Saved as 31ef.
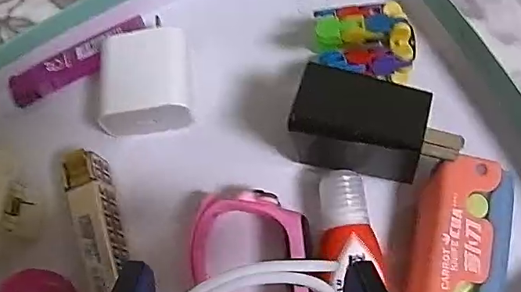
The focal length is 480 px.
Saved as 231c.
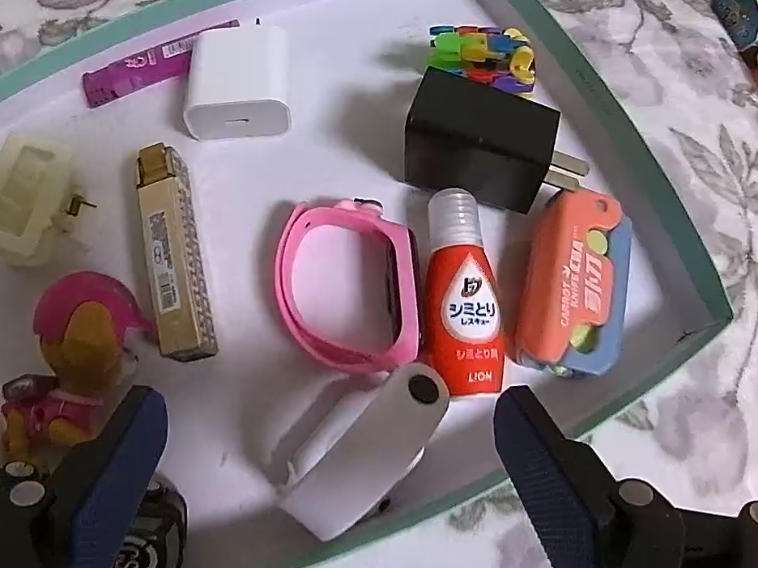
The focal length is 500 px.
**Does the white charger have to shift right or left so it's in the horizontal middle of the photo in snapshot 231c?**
right

